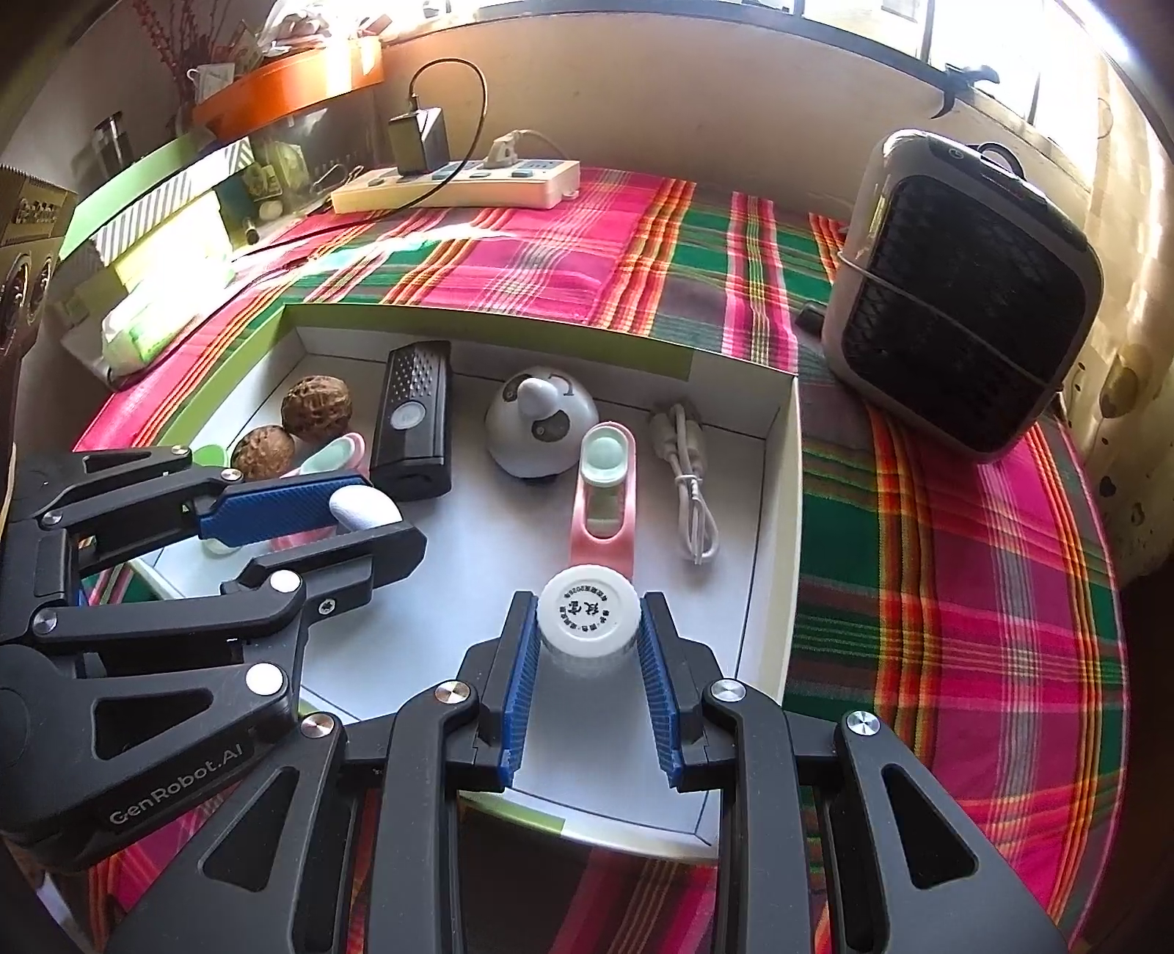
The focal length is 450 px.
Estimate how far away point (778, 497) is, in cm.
13.4
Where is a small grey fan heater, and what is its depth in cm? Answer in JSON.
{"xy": [947, 362], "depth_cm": 13.6}
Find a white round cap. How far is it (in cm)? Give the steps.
Location: (588, 610)
Endpoints: (538, 608), (639, 616)
Apparent size = √((639 - 538)² + (616 - 608)²) = 101 px
Actual size ≈ 2.6 cm
Depth = focal length · actual size / apparent size = 450 · 2.6 / 101 = 11.6 cm
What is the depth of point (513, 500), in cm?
15.4
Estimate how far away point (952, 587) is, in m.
0.132
